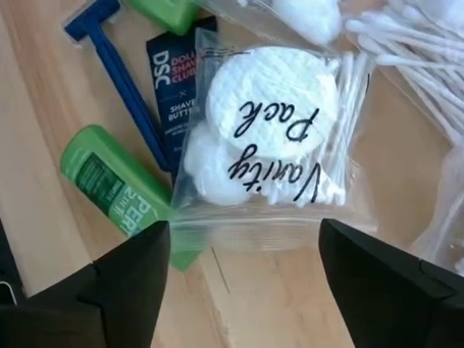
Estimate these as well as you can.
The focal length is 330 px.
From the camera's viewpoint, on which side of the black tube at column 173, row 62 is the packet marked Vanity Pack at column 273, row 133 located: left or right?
right

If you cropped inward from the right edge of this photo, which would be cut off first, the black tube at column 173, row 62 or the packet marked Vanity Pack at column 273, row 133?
the packet marked Vanity Pack

